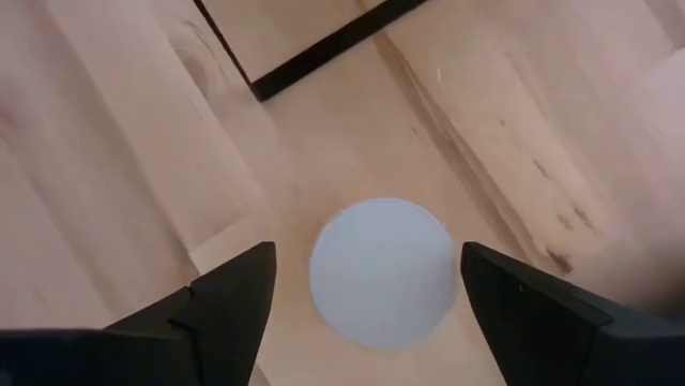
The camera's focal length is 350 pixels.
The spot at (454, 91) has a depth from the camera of 174 millimetres.
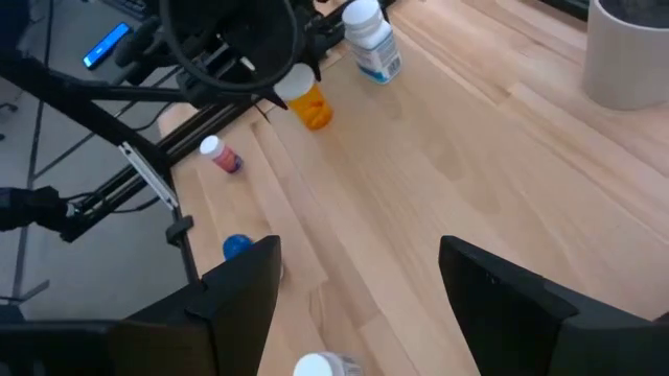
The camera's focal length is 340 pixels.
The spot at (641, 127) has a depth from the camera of 409 millimetres.
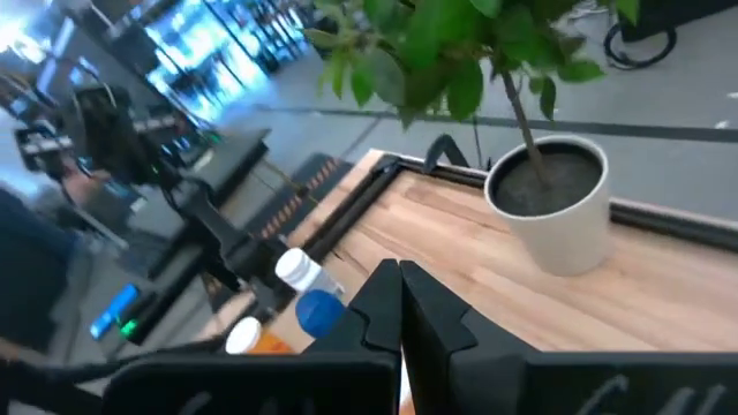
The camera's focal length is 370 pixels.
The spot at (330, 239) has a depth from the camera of 823 millimetres.
